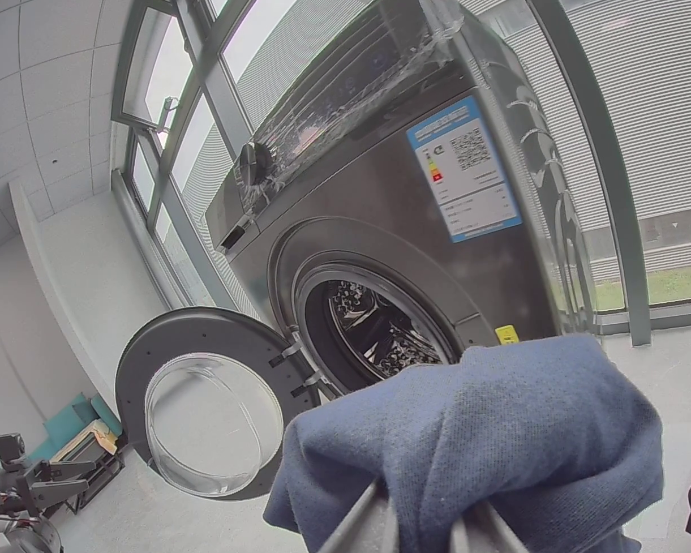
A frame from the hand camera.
- depth reading for the surface at 175,251: 339 cm
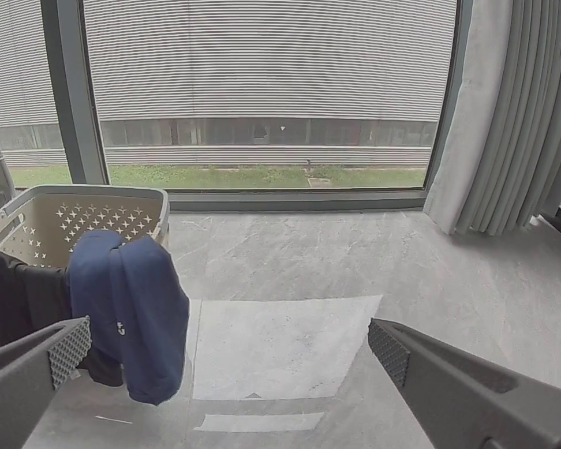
- depth reading for the surface at 449,296: 89 cm
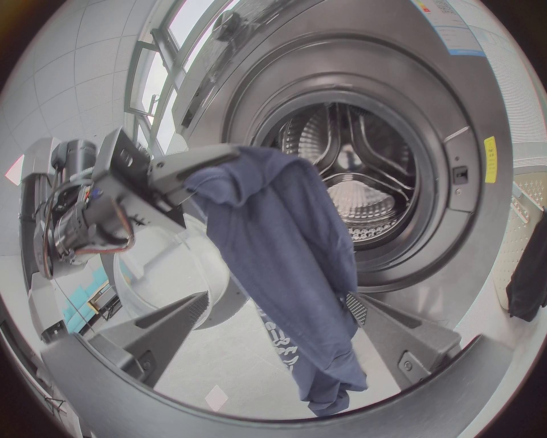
- depth reading for the surface at 347,178: 45 cm
